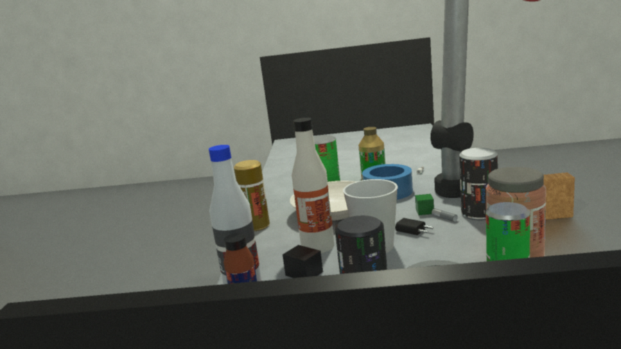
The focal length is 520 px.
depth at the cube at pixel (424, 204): 100.0 centimetres
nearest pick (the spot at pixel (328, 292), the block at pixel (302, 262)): The spot at pixel (328, 292)
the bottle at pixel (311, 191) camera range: 86.7 centimetres
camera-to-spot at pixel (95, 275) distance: 251.7 centimetres
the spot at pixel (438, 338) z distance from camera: 32.6 centimetres
